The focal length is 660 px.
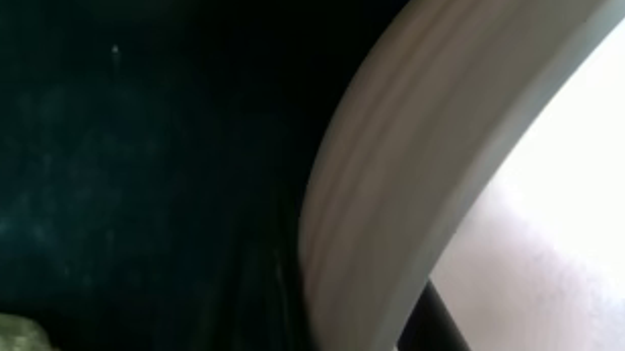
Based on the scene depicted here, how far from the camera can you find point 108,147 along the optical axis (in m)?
0.129

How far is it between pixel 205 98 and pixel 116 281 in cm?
4.6

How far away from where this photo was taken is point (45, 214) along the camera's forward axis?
0.130 meters

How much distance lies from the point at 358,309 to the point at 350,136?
0.026 meters

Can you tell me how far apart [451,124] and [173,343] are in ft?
0.346

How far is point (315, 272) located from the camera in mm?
86

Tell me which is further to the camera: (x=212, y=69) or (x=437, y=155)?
(x=212, y=69)

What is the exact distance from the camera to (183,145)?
13.5 centimetres

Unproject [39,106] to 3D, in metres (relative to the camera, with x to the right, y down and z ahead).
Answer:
(-0.052, -0.013, 0.121)

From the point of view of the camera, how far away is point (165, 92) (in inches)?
5.09

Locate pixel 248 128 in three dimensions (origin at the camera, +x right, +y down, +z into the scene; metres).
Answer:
(-0.014, -0.010, 0.139)

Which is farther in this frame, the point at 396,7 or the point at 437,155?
the point at 396,7

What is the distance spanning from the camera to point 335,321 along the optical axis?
7.9 centimetres

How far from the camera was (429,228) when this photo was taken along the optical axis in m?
0.069

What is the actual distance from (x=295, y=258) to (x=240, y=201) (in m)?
0.052

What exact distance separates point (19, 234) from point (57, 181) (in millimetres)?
14

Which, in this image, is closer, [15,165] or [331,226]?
[331,226]

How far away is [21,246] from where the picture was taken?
0.130 metres

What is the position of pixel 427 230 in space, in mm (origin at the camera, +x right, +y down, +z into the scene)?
(12, 6, 69)

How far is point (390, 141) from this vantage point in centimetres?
8.1
